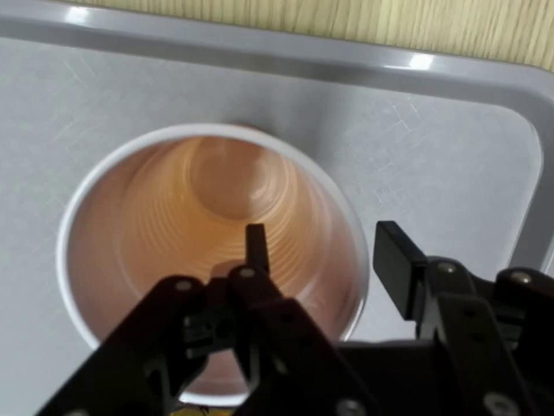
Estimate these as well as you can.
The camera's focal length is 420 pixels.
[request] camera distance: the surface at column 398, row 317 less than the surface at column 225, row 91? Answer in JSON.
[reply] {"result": false}
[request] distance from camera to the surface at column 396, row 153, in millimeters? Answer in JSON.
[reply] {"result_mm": 236}
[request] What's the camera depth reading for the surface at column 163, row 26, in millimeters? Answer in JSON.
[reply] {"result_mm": 198}
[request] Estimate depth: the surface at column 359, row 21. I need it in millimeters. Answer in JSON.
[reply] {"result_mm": 214}
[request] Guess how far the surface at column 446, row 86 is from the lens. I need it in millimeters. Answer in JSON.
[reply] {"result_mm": 219}
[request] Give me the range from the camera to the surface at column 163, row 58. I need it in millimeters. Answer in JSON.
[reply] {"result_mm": 214}
